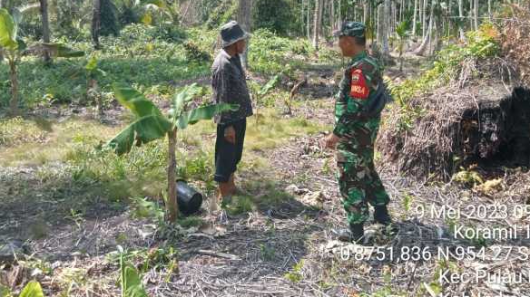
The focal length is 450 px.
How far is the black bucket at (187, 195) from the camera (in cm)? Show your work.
Endpoints: (184, 180), (184, 215)
Real size ≈ 34.4 cm
Size in pixels = 215 - 180 = 35 px
Distance from the camera = focal length × real size / size in pixels = 450 × 34.4 / 35 = 442.3 cm
